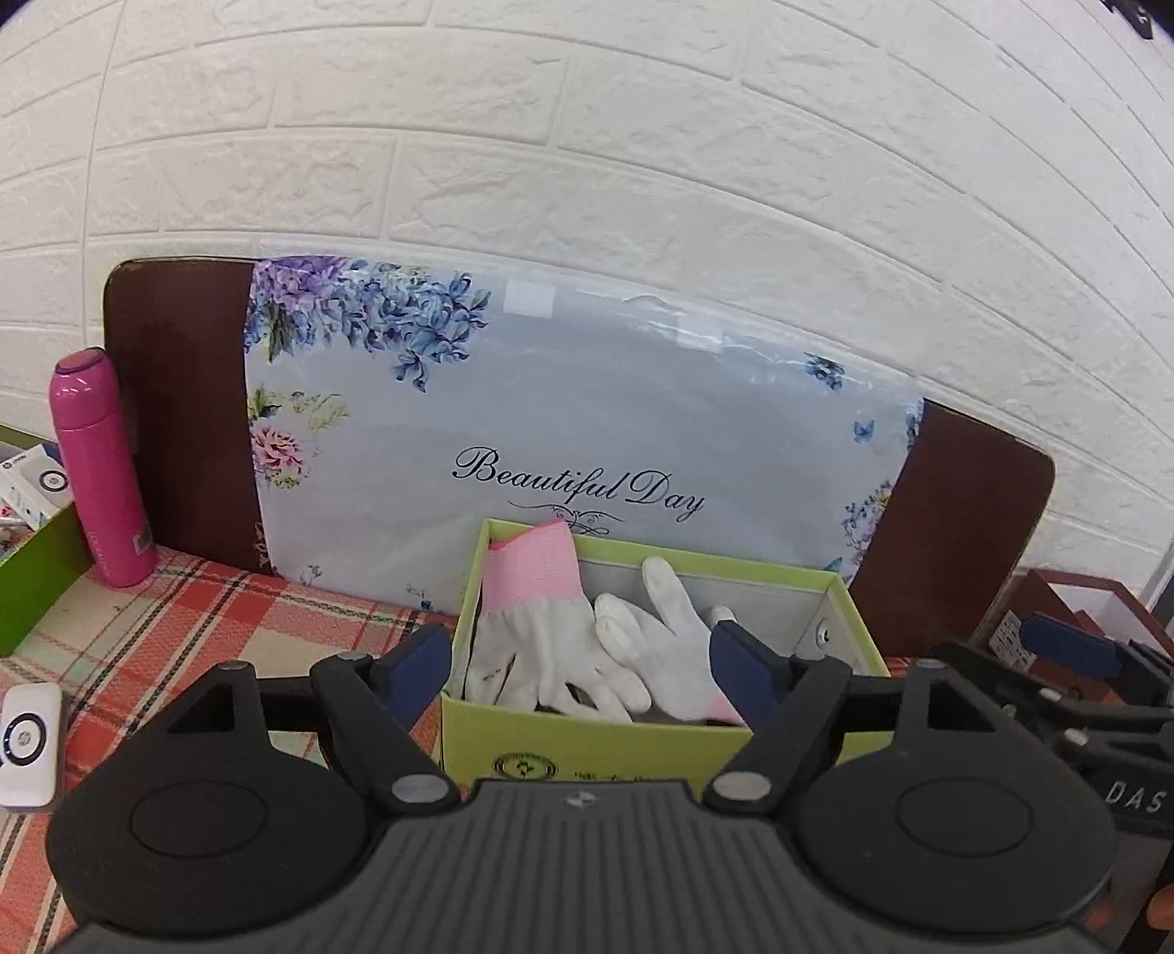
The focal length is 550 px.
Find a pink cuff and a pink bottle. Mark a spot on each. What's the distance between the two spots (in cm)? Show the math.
Pink cuff: pixel (532, 568), depth ≈ 35.7 cm
Pink bottle: pixel (119, 541), depth ≈ 32.3 cm
Gap in the image plane ≈ 33.9 cm
Depth gap = 35.7 - 32.3 = 3.4 cm
Total distance = √(gap in the image plane² + depth gap²) = √(33.9² + 3.4²) = 34.1 cm
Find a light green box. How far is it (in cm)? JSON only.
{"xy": [780, 604], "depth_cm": 40.5}
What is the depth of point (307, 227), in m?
0.30
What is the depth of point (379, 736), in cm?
7.1
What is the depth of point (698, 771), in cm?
27.0
